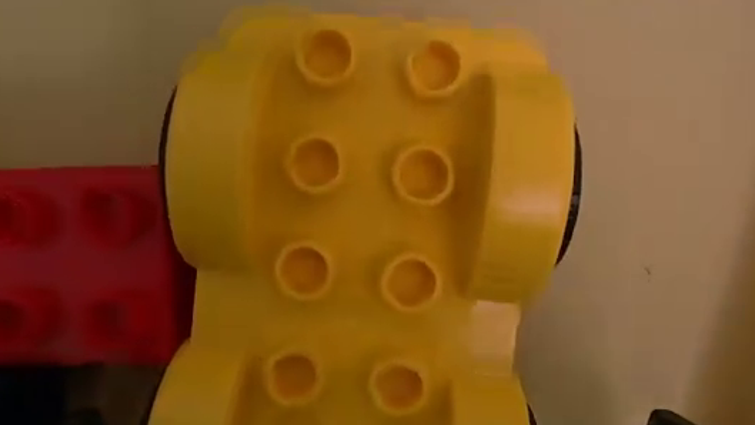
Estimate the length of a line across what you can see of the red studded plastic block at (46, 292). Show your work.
True size ≈ 3.1 cm
Opposite edges: (46, 169), (47, 363)
Size in the image = √((47 − 46)² + (363 − 169)²) = 194 px
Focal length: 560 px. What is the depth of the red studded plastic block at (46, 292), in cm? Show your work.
Distance = focal length × true size / size in the image = 560 × 3.1 / 194 = 8.9 cm
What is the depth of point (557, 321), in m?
0.104
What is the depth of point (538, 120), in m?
0.077
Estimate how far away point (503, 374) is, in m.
0.085
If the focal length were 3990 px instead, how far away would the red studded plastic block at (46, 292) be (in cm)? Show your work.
Distance = focal length × true size / size in the image = 3990 × 3.1 / 194 = 63.8 cm
